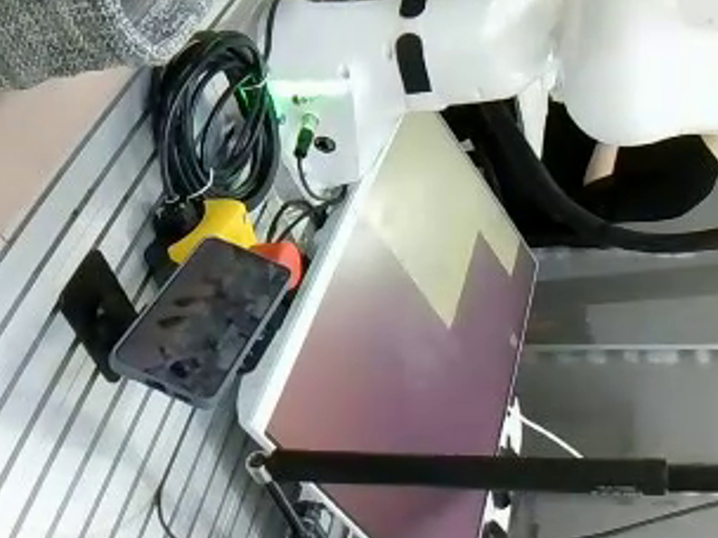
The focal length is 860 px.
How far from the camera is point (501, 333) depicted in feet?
3.682

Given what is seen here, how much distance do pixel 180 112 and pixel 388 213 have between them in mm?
349

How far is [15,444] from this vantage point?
1.613 ft

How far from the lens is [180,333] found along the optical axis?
1.740 ft

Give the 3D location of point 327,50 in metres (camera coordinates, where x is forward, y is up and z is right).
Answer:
(0.778, 0.203, -0.029)

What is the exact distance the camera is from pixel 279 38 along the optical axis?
2.605ft

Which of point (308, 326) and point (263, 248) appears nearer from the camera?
point (263, 248)

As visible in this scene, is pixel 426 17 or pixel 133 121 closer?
pixel 133 121

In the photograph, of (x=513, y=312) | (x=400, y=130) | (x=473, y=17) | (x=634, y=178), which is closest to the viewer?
(x=473, y=17)

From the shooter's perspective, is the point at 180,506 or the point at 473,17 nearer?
the point at 180,506

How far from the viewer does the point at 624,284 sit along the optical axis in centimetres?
340.9

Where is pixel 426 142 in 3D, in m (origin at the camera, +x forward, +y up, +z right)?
(1.069, 0.160, 0.084)

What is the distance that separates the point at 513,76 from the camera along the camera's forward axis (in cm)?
75.4

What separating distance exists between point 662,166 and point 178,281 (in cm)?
199.9

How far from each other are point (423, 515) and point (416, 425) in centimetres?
10.3

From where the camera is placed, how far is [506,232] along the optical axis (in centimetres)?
121.8

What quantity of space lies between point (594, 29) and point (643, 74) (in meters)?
0.057

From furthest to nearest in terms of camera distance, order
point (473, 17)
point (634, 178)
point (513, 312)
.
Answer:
point (634, 178)
point (513, 312)
point (473, 17)

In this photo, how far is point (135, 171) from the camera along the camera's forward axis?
2.088 feet

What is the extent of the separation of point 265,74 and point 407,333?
32.2 cm

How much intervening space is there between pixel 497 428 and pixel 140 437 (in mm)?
558

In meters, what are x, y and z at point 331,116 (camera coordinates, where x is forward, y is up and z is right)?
(0.806, 0.145, -0.025)

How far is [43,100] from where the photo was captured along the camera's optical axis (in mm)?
333
